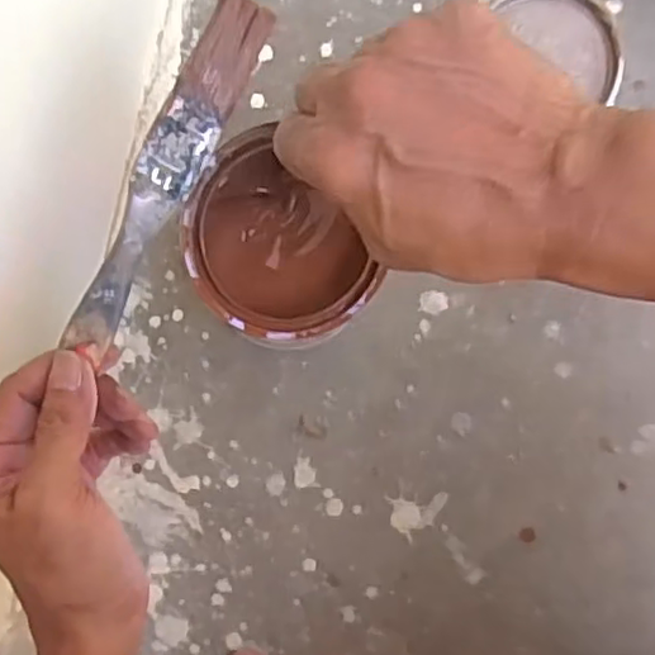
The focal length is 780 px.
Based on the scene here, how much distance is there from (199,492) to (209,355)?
0.302ft

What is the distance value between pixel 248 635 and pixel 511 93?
0.380 meters

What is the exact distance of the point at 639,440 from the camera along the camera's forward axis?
51.5 cm

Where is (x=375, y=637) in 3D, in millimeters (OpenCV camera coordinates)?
(33, 210, 507)

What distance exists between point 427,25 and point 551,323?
28.5 cm

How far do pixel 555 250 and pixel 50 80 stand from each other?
0.263 m

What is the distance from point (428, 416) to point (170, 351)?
0.576ft

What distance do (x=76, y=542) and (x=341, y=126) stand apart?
0.600 ft

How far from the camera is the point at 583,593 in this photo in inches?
19.96

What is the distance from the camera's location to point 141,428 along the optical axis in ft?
1.125

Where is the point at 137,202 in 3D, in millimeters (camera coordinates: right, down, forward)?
(-77, -49, 318)

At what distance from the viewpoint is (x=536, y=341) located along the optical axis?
51.9cm

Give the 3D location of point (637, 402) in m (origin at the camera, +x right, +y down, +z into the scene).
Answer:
(0.195, 0.051, 0.516)

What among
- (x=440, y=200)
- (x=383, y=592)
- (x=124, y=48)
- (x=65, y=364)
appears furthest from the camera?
(x=383, y=592)

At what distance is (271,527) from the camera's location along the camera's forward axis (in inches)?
20.15

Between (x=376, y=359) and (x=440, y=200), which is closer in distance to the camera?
(x=440, y=200)

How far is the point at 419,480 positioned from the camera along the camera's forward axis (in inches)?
20.23

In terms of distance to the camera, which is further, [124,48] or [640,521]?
[640,521]

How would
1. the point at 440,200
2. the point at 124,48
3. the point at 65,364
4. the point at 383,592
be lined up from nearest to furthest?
the point at 440,200
the point at 65,364
the point at 124,48
the point at 383,592

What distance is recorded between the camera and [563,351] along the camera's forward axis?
0.518m

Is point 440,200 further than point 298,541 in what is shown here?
No

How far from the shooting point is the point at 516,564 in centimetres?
51.0

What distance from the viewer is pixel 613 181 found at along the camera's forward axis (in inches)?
10.21
